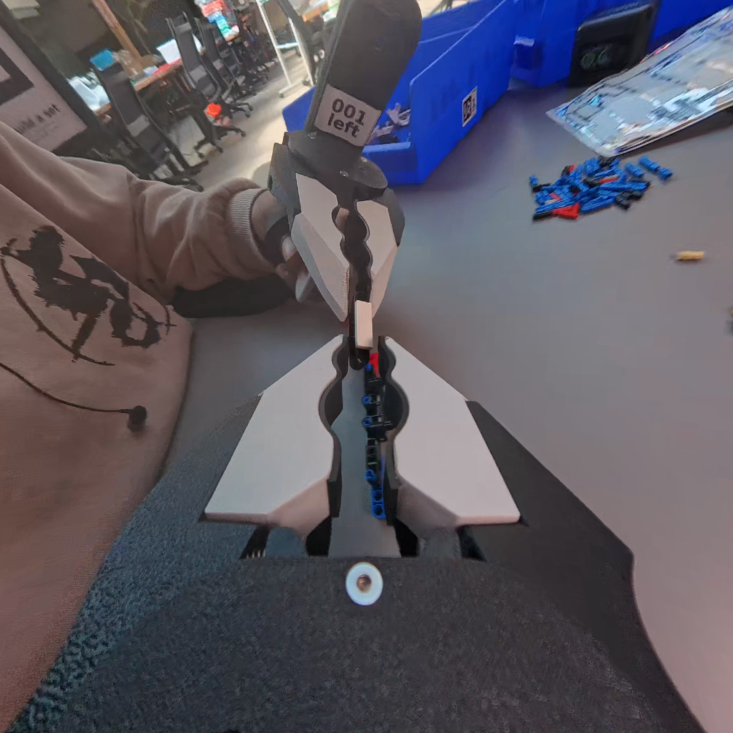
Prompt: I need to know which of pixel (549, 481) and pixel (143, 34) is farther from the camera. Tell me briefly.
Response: Depth comparison of pixel (549, 481) and pixel (143, 34): the farther is pixel (143, 34).

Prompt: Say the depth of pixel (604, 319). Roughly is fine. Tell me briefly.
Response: The range from the camera to pixel (604, 319) is 21 cm.

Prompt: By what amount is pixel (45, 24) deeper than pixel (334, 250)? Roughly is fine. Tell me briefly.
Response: How much farther pixel (45, 24) is than pixel (334, 250) from the camera: 386 cm.

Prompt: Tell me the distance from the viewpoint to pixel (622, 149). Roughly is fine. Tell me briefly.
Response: The z-distance from the camera to pixel (622, 149) is 30 cm.

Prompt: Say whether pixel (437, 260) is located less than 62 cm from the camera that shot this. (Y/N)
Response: Y

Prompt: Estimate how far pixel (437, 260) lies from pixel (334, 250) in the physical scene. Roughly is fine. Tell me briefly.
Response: Going straight from pixel (334, 250) to pixel (437, 260) covers 17 cm.

